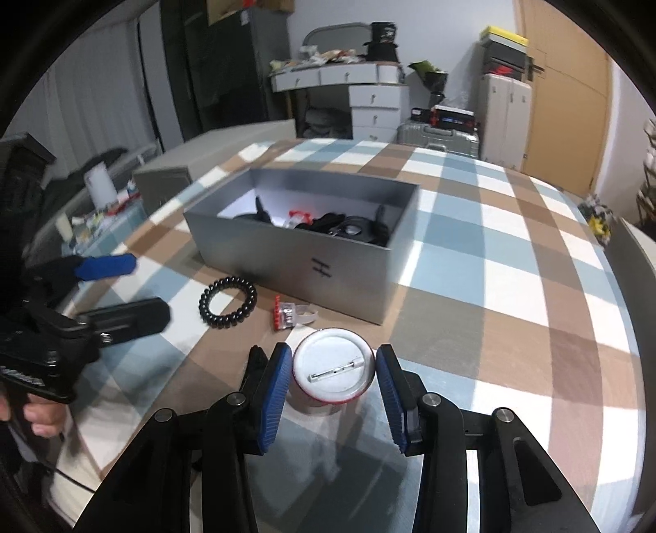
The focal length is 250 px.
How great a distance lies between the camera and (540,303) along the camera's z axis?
166mm

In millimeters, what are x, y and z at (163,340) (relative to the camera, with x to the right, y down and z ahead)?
(-141, 45, 169)

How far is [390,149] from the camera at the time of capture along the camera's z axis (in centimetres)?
45.9

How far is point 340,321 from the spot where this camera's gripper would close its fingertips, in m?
0.046

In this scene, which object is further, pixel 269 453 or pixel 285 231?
pixel 285 231

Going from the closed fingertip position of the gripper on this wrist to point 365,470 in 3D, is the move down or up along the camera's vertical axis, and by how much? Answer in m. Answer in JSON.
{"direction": "down", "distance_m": 0.059}

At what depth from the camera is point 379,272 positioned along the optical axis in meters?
0.137

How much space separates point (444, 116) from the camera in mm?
1033

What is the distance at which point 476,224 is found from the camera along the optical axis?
9.82 inches

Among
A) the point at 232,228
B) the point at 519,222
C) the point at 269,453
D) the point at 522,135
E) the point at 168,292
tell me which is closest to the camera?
the point at 269,453

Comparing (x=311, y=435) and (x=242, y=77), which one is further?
(x=242, y=77)

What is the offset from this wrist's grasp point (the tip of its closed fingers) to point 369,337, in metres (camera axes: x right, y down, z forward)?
(0.021, -0.002, 0.035)

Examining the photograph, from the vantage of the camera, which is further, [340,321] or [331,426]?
[340,321]

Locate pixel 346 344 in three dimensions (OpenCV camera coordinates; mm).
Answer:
(6, 31, 130)

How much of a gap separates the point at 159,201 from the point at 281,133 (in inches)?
14.99

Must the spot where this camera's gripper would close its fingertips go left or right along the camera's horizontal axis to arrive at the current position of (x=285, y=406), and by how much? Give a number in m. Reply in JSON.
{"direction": "left", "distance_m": 0.030}

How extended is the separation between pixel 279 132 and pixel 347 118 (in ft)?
4.726

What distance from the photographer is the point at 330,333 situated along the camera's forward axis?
132 mm

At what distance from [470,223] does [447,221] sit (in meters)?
0.029

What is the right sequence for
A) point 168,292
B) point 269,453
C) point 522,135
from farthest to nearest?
1. point 522,135
2. point 168,292
3. point 269,453

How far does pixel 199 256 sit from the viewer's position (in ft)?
0.801

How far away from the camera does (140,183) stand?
555 mm

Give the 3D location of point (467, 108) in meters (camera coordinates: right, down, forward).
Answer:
(0.998, -1.337, 1.367)

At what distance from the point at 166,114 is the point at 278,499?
3299 mm

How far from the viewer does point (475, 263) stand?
8.09 inches

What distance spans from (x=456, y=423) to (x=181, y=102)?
306.4 centimetres

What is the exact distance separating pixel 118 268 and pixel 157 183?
50.1 centimetres
